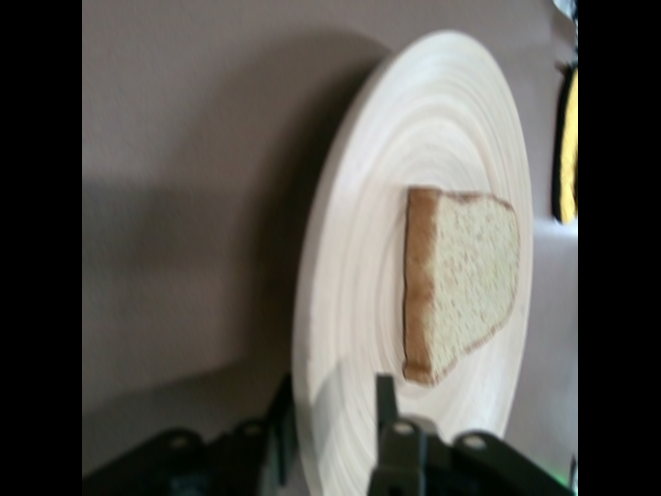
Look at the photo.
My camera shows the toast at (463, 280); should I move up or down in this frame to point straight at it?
up
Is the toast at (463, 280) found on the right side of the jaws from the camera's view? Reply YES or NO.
YES
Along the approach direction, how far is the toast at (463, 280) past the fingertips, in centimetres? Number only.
10.3
